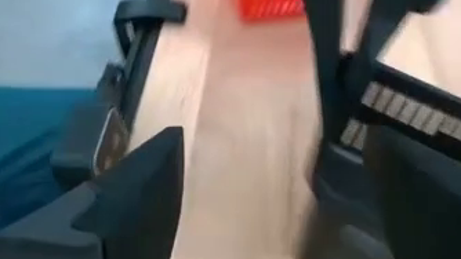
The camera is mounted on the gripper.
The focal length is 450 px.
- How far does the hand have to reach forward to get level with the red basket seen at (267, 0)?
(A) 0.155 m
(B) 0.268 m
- B
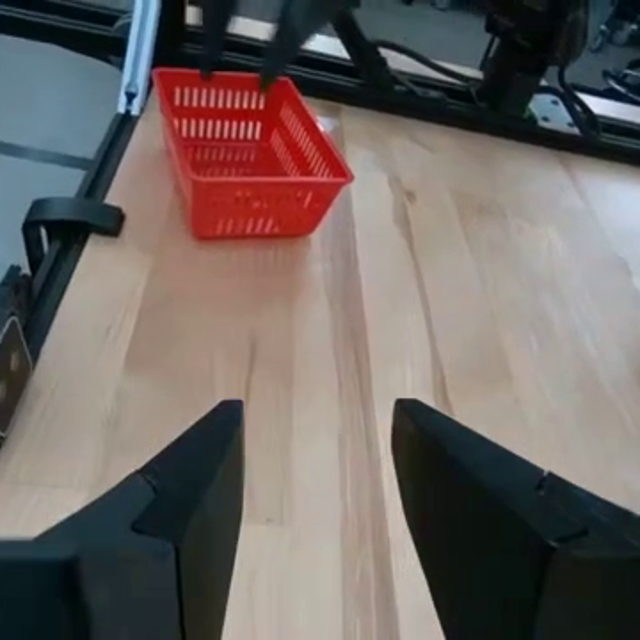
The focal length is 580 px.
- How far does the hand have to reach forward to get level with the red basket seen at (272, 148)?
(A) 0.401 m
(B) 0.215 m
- A
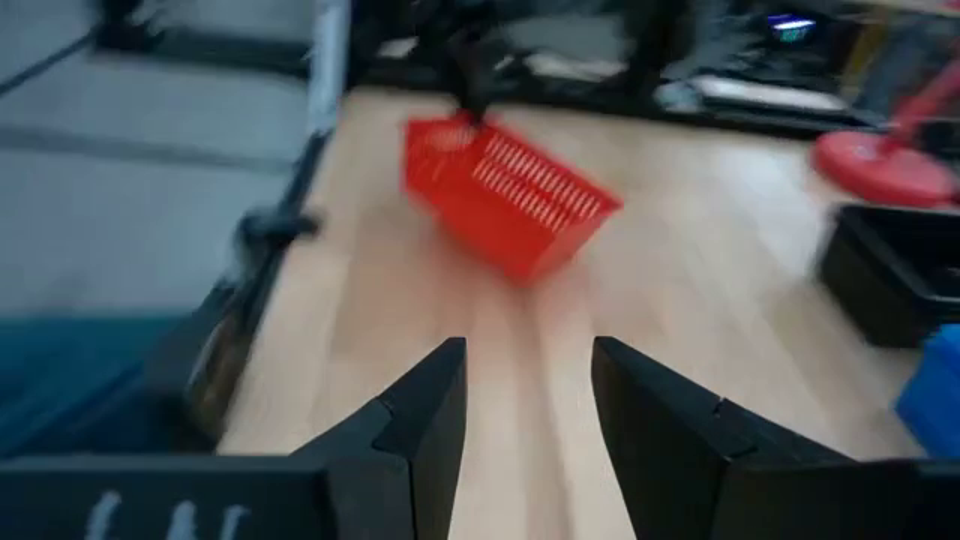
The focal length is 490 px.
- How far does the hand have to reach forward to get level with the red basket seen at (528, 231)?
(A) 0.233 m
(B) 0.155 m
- A
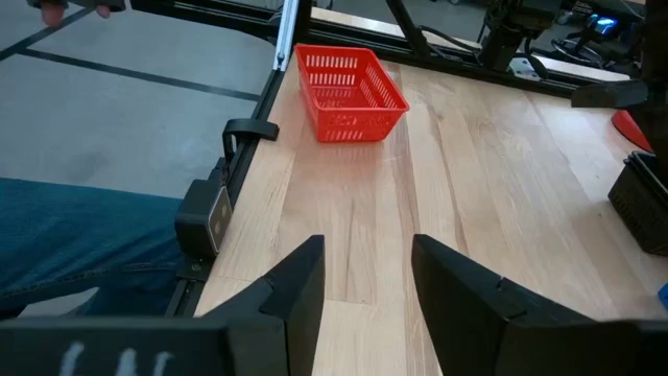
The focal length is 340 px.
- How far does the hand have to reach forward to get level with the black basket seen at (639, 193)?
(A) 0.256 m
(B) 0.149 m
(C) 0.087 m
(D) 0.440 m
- A
